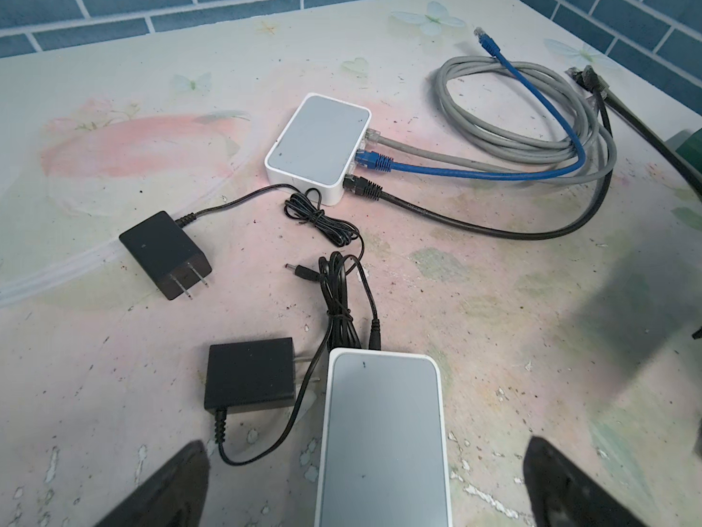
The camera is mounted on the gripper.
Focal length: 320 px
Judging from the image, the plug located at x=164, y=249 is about 5.6cm long.
